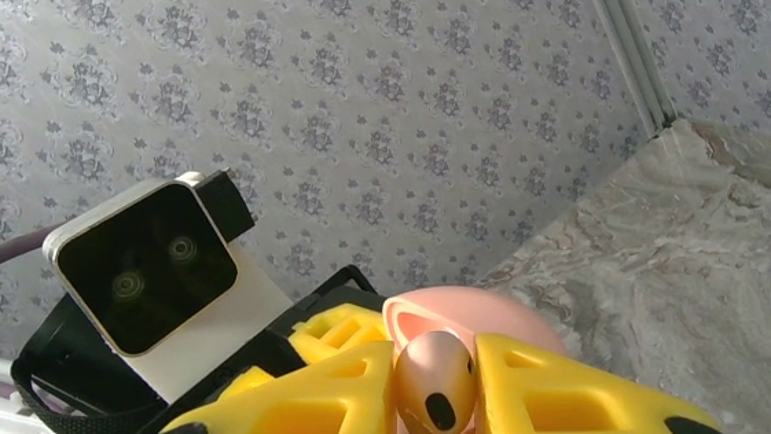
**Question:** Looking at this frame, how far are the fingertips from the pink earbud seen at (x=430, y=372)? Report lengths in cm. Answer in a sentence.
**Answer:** The straight-line distance between the gripper tips and the pink earbud seen at (x=430, y=372) is 1.1 cm.

